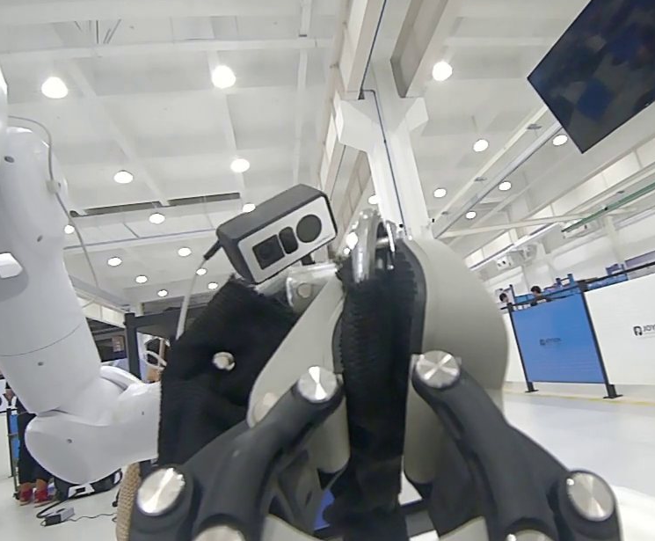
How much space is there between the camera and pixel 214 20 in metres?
3.38

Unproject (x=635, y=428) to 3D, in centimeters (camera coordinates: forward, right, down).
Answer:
(266.8, 215.5, 114.2)

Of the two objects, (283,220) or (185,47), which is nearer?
(283,220)

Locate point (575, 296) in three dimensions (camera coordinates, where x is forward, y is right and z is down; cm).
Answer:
(389.3, 241.6, 28.0)

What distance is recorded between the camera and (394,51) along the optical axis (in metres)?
3.84

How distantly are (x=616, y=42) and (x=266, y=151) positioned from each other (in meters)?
3.69

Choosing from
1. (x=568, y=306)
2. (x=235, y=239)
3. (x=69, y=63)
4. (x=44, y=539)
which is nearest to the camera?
(x=235, y=239)

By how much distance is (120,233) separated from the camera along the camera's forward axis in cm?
591.6

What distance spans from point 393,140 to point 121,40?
225.8cm

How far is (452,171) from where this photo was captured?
18.365 ft

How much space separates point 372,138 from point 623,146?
2.96m

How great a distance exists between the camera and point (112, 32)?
130.14 inches

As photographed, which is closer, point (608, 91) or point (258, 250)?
point (258, 250)

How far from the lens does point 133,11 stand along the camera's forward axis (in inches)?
123.77

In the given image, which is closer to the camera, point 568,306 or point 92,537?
point 92,537

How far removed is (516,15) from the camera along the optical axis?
3.33 m

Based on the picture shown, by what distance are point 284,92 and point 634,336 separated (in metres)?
3.99

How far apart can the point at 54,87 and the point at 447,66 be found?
3365mm

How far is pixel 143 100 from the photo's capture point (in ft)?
13.30

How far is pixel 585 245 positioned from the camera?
4.99m

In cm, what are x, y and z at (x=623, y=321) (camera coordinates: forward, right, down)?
(344.5, 263.1, 47.6)

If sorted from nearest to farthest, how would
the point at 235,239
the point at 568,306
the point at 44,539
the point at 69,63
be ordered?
the point at 235,239 → the point at 44,539 → the point at 69,63 → the point at 568,306

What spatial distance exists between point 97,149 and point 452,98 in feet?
12.00
